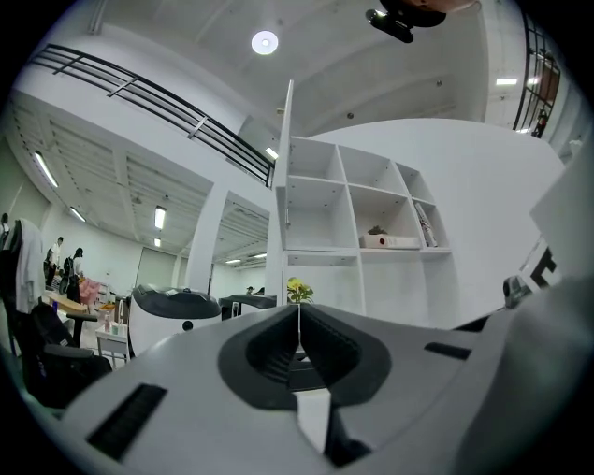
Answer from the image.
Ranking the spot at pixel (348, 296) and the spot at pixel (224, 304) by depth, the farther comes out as the spot at pixel (224, 304).
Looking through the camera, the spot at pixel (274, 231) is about 207.6 cm away.
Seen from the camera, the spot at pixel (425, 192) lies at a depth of 76.7 cm.
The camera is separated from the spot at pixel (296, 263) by 58.8 cm.
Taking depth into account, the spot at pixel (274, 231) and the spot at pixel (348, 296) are 166.8 cm apart.
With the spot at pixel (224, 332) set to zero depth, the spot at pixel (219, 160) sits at 161.2 cm.
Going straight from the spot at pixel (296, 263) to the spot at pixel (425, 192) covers 101.7 cm.
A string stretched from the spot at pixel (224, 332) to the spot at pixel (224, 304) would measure 137.4 cm.
